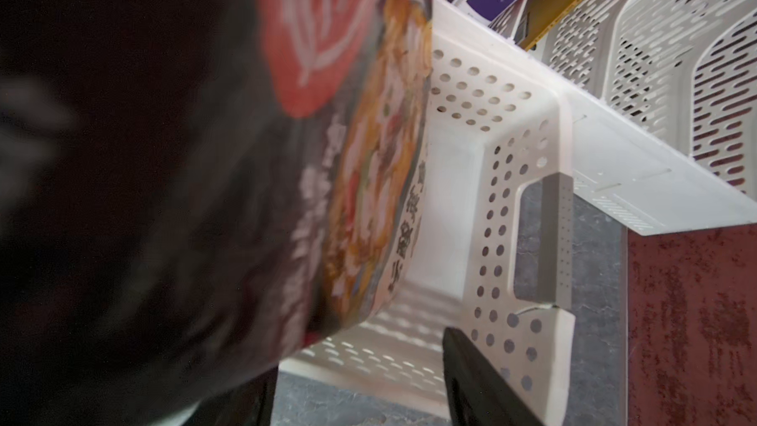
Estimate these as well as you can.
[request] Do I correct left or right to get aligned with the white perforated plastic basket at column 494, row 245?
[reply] right
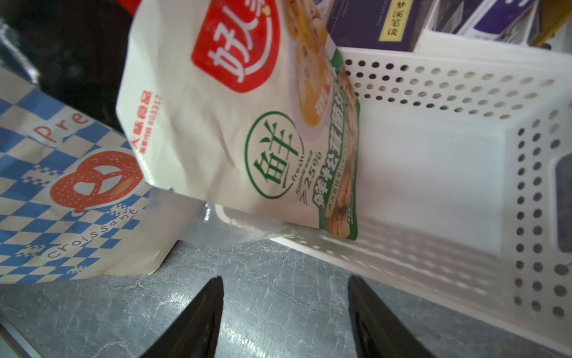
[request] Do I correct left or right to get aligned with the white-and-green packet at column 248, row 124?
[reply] left
